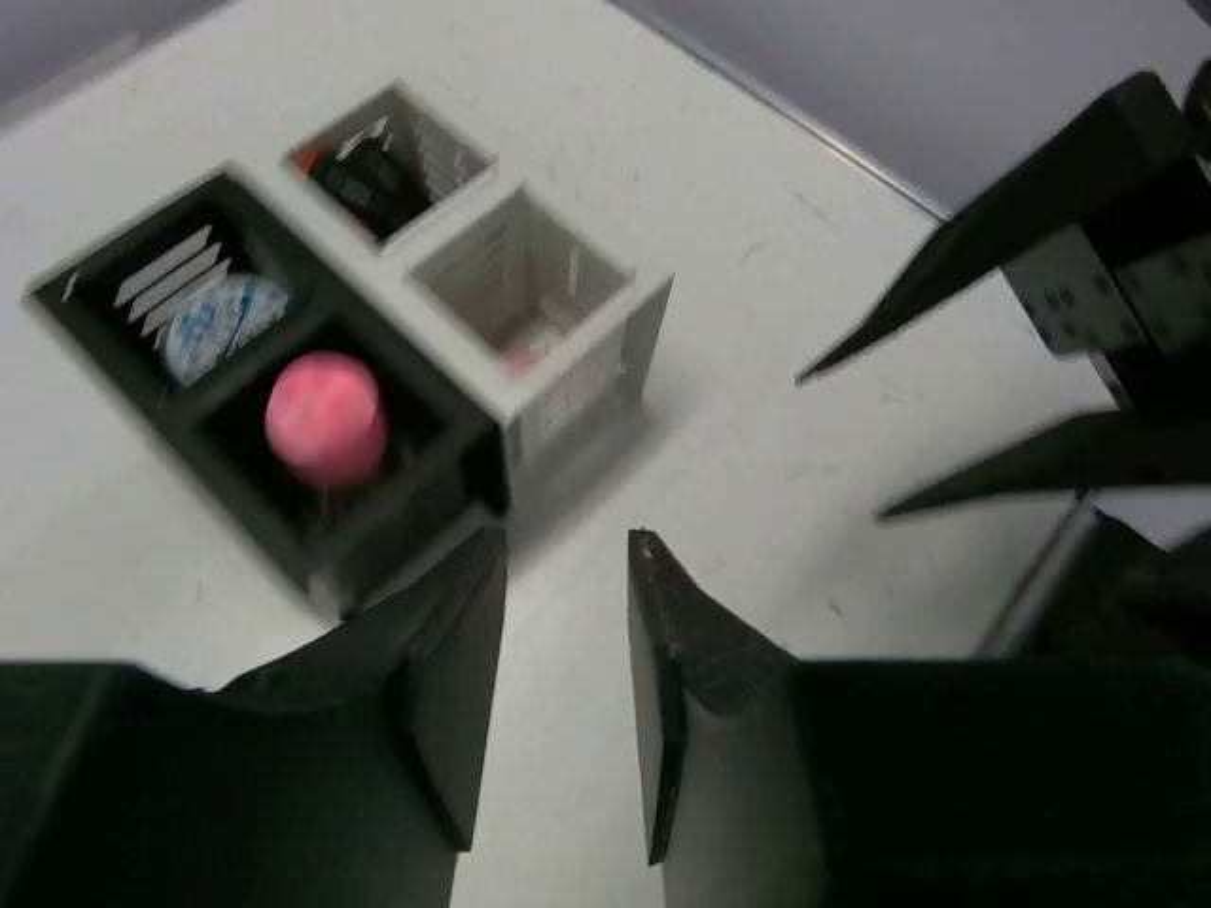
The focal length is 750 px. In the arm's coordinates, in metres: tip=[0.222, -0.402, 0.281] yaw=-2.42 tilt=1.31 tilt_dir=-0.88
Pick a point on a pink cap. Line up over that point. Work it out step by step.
Pink cap: pixel (326, 424)
Spot straight below the gripper: (533, 697)
Error right in the image ≈ -0.084 m
Error up in the image ≈ 0.079 m
Image right, in the arm's axes = (cos(yaw), sin(yaw)) = (cos(-2.42), sin(-2.42)) = (-0.751, -0.661)
Image up, in the arm's axes = (-sin(yaw), cos(yaw)) = (0.661, -0.751)
Move = error right · image right + error up · image up = -0.084 · (-0.751, -0.661) + 0.079 · (0.661, -0.751) = (0.115, -0.004) m
Goal = tip + move = (0.222, -0.402) + (0.115, -0.004) = (0.337, -0.406) m
Length of the move = √(0.115² + (-0.004)²) = 0.115 m
Already lined up (within 0.02 m)? 0.115 ≥ 0.02, so no
